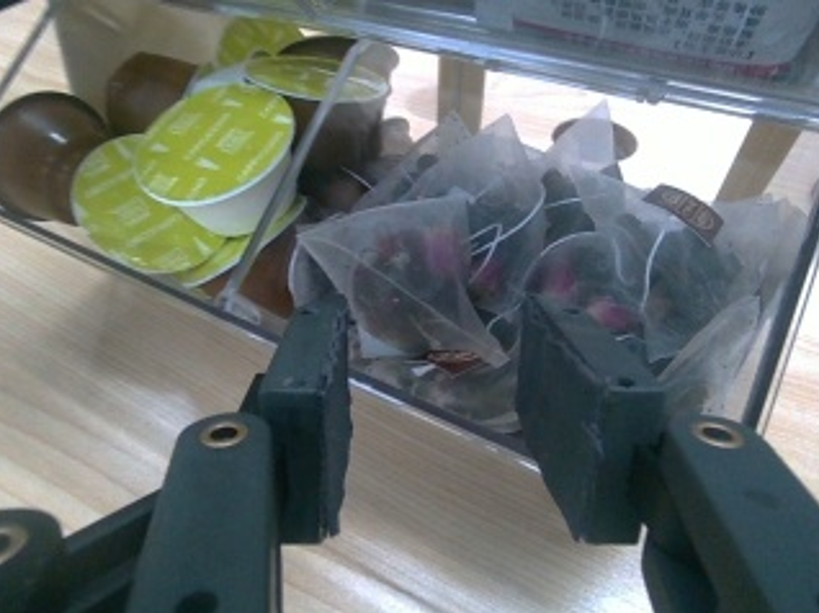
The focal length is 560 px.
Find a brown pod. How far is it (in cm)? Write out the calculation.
Location: (148, 83)
Edge pixels: (111, 121), (173, 59)
Size in the image = sqrt((173 - 111)^2 + (121 - 59)^2) = 88 px
True size: about 3.6 cm
Depth = focal length * true size / size in the image = 560 * 3.6 / 88 = 22.9 cm
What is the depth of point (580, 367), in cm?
7.8
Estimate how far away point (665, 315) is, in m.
0.142
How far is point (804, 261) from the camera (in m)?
0.120
